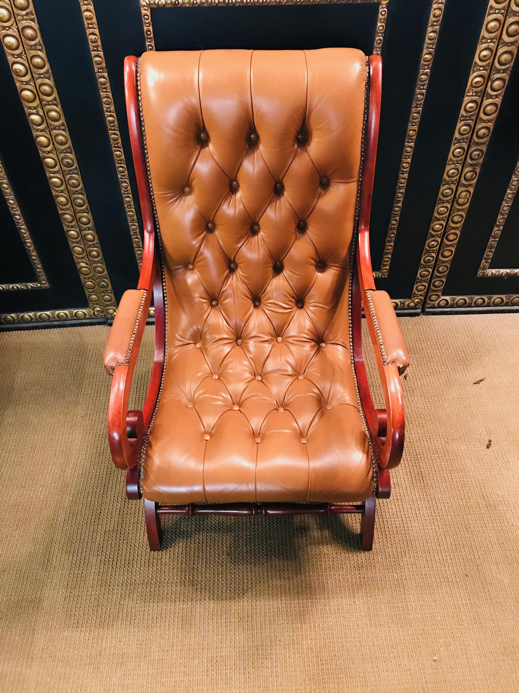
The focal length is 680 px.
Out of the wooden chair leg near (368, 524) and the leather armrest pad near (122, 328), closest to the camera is the leather armrest pad.
